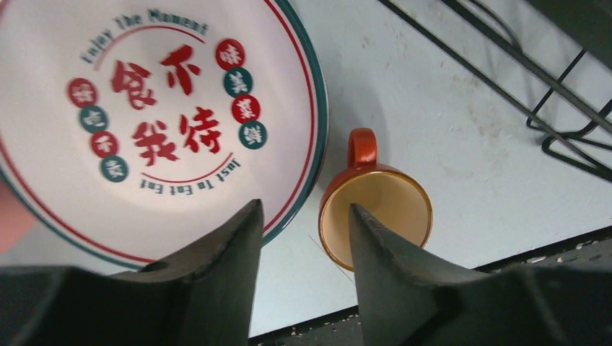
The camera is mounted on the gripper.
Query: lateral delta fingertips to the orange cup at pixel (x=397, y=205)
Answer in centimeters.
Result: 5.2 centimetres to the right.
Query: Is the gap between the fingertips and the white plate at pixel (x=145, y=108) smaller than 25 centimetres?
Result: Yes.
Query: How far forward must the end effector still travel before its fingertips come level with the orange cup at pixel (x=397, y=205)? Answer in centimeters.
Result: 1.3 centimetres.
